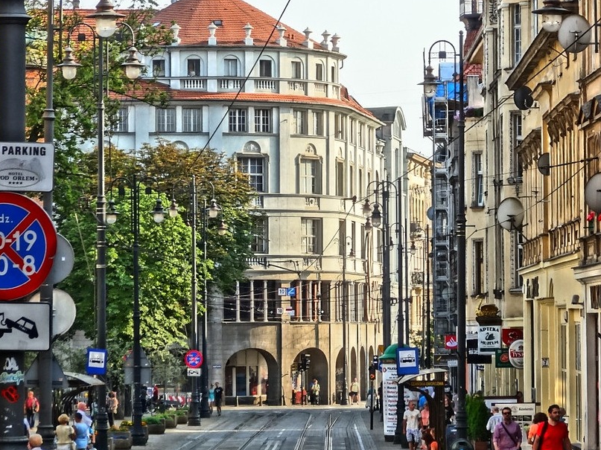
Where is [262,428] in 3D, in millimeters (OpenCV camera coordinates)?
(-1525, 8218, 72357)

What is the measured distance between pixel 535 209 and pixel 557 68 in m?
6.66

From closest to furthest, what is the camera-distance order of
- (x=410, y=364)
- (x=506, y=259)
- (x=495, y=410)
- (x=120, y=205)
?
(x=495, y=410), (x=410, y=364), (x=506, y=259), (x=120, y=205)

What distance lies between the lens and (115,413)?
65.9 meters

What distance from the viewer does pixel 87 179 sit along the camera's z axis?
178 ft

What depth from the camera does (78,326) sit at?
69.1m

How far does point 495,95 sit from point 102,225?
31140 millimetres

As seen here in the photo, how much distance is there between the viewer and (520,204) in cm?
5081

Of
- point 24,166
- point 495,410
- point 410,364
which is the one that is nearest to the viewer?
point 24,166

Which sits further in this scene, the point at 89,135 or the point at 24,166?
the point at 89,135

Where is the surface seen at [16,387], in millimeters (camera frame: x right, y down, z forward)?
(-1816, 1041, 11527)

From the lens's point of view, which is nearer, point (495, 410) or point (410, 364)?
point (495, 410)

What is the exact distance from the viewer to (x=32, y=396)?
43198 millimetres

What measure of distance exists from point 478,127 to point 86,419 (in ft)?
126

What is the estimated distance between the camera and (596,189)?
34436mm

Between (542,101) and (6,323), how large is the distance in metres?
38.3

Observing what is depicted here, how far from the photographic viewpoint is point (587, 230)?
39311 mm

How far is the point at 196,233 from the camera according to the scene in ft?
252

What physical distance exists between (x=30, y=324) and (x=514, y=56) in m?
50.5

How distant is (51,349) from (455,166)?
218 ft

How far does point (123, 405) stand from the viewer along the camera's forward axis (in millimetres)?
77884

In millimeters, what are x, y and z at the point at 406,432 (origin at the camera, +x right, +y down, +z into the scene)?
(2909, 5714, 49250)

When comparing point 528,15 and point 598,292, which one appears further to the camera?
point 528,15
